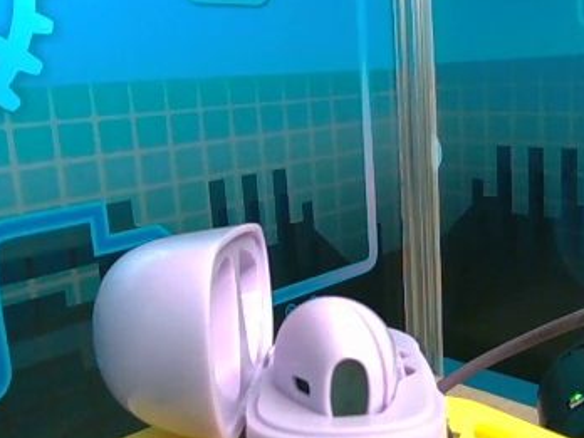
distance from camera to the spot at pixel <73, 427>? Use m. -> Around 0.620 m.
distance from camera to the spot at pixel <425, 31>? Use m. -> Around 0.833 m.
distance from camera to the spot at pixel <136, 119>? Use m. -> Around 0.631 m.
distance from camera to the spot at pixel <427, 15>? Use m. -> Around 0.830 m.
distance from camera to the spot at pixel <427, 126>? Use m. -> Around 0.858 m.
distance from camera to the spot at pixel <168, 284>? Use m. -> Around 0.067 m.
